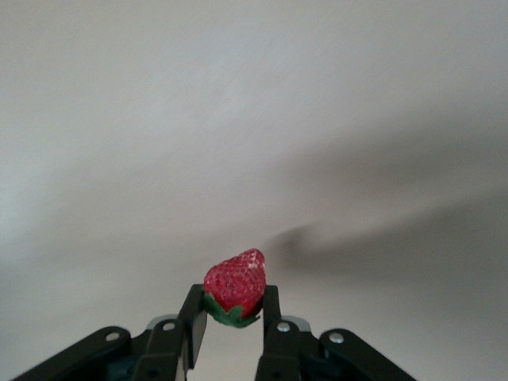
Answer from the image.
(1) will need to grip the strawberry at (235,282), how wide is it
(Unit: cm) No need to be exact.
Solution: 3 centimeters
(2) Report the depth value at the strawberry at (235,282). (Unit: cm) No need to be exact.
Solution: 14 centimeters
